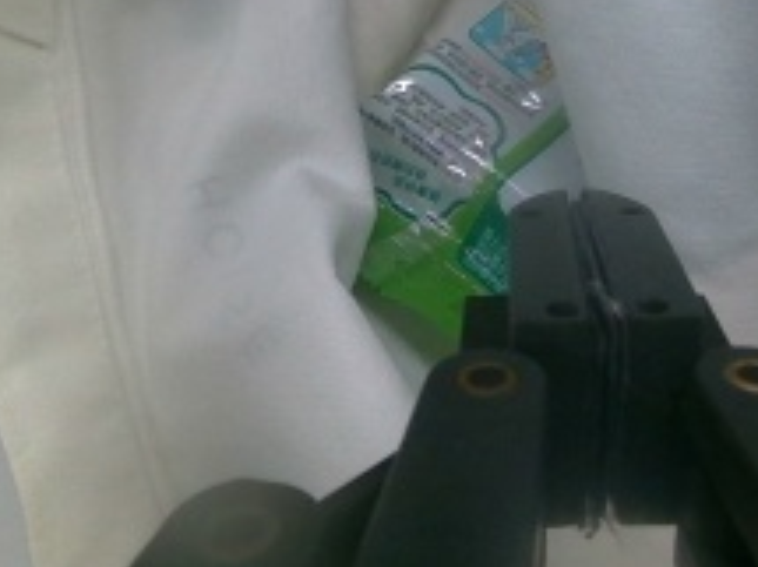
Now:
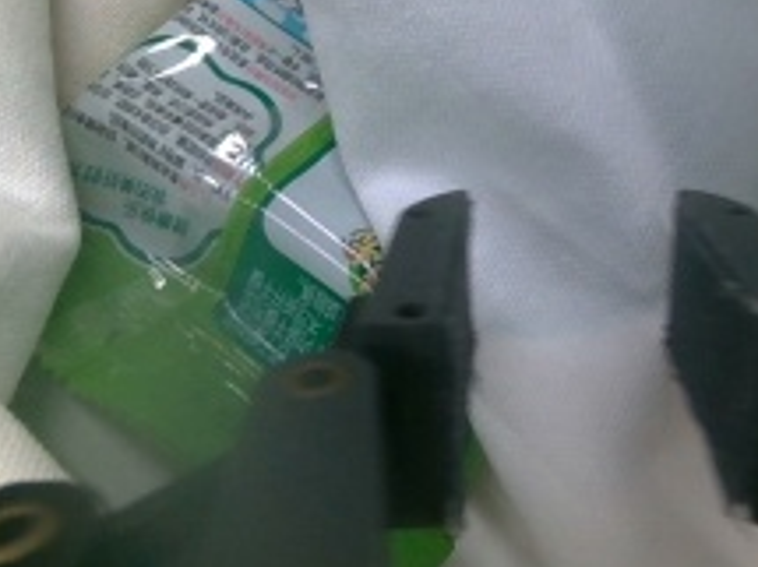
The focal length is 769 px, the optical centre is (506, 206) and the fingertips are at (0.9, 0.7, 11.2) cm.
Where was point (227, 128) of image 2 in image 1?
[471, 132]
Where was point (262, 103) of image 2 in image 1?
[492, 117]
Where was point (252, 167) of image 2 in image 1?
[489, 159]
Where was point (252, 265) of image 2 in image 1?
[485, 225]
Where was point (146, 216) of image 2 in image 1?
[408, 187]
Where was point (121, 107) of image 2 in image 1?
[399, 112]
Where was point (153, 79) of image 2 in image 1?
[418, 94]
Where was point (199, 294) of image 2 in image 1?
[447, 241]
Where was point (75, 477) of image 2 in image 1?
[388, 351]
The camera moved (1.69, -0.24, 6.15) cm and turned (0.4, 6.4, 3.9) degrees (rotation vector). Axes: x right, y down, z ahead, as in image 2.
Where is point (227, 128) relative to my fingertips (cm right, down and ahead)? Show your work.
Same point in image 1: (471, 132)
Lens distortion: small
With the camera's turn undone = (471, 132) rotated by (-0.4, -6.4, -3.9) degrees = (379, 142)
Disparity in x = 379 - 227 = 152 px
Pixels from centre = 379 - 506 = -127 px
Depth = (focal length * move right - pixels from centre * move ahead) / disparity = (769 * 1.69 - (-127) * 6.15) / 152 = (1299.61 - (-781.05)) / 152 = 2080.66 / 152 = 13.7 cm
Right of the camera = (x - centre x) * depth / focal length = (227 - 506) * 13.7 / 769 = -5.0 cm
Down from the camera = (y - centre y) * depth / focal length = (128 - 206) * 13.7 / 769 = -1.4 cm
From the fingertips = (right, down, depth) - fingertips = (-5.0, -1.4, 13.7) - (0.9, 0.7, 11.2) = (-5.9, -2.1, 2.5) cm
Between the fingers? no
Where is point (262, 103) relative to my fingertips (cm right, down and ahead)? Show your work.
Same point in image 1: (492, 117)
Lens distortion: small
With the camera's turn undone = (492, 117) rotated by (-0.4, -6.4, -3.9) degrees = (400, 126)
Disparity in x = 400 - 262 = 138 px
Pixels from centre = 400 - 506 = -106 px
Depth = (focal length * move right - pixels from centre * move ahead) / disparity = (769 * 1.69 - (-106) * 6.15) / 138 = (1299.61 - (-651.9)) / 138 = 1951.51 / 138 = 14.1 cm
Right of the camera = (x - centre x) * depth / focal length = (262 - 506) * 14.1 / 769 = -4.5 cm
Down from the camera = (y - centre y) * depth / focal length = (103 - 206) * 14.1 / 769 = -1.9 cm
From the fingertips = (right, down, depth) - fingertips = (-4.5, -1.9, 14.1) - (0.9, 0.7, 11.2) = (-5.4, -2.6, 2.9) cm
Between the fingers? no
